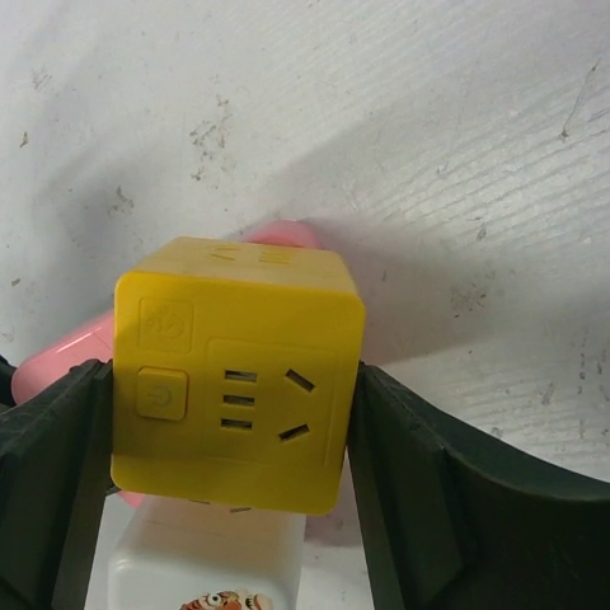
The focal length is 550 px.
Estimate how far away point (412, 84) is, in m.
0.183
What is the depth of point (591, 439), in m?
0.166
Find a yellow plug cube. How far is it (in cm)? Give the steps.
Location: (240, 314)
Edge pixels: (114, 361), (354, 385)
Apparent size = √((354 − 114)² + (385 − 361)²) = 241 px
True size ≈ 5.7 cm
Distance = focal length × true size ÷ apparent size = 550 × 5.7 ÷ 241 = 13.0 cm
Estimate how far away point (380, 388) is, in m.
0.118
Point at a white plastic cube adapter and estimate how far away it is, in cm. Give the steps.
Location: (207, 555)
Edge pixels: (113, 552), (301, 552)
Apparent size = 301 − 113 = 188 px
True size ≈ 5.7 cm
Distance = focal length × true size ÷ apparent size = 550 × 5.7 ÷ 188 = 16.7 cm
